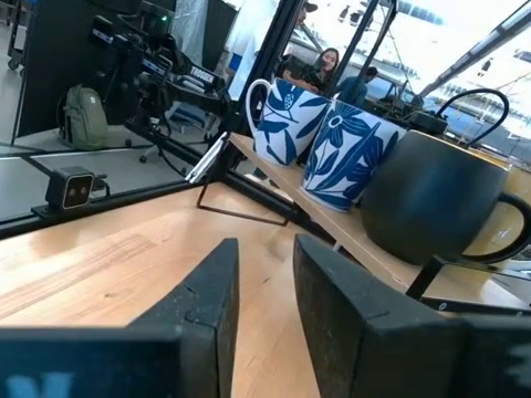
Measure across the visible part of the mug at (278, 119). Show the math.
Physical span: about 10.0 cm
Edges: (262, 157), (293, 85)
Apparent span = sqrt((293 - 262)^2 + (157 - 85)^2) = 78 px
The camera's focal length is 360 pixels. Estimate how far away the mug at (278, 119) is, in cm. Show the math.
Depth = focal length * physical span / apparent span = 360 * 10.0 / 78 = 46.2 cm
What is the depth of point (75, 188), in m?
0.45
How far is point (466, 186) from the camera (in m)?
0.28
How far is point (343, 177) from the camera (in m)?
0.37
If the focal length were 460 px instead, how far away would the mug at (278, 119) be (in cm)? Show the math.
Depth = focal length * physical span / apparent span = 460 * 10.0 / 78 = 59.0 cm
